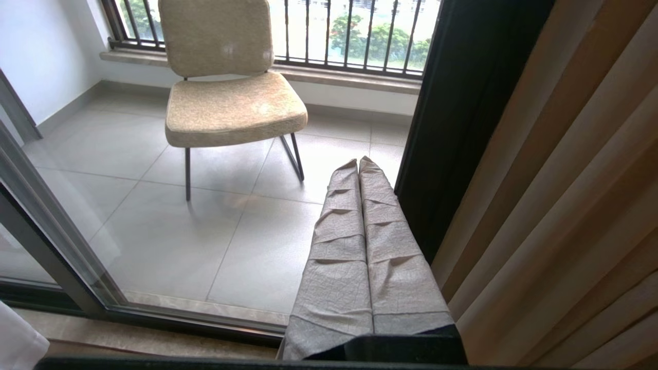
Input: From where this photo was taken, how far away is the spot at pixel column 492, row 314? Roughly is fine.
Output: 51 centimetres
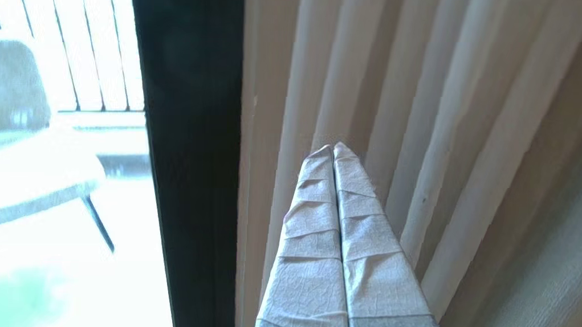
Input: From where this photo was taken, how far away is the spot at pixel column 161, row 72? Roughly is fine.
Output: 41 centimetres
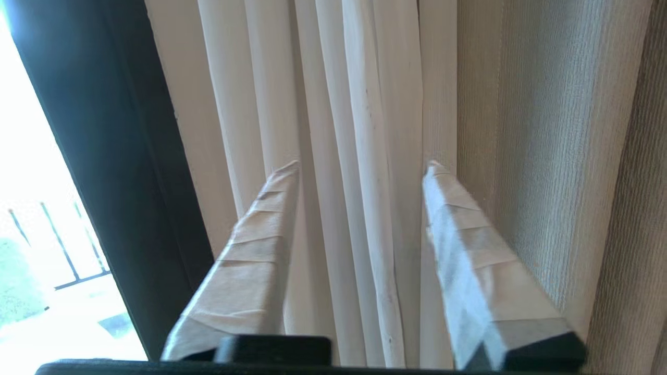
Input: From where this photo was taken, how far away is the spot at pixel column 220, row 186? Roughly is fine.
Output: 39 centimetres
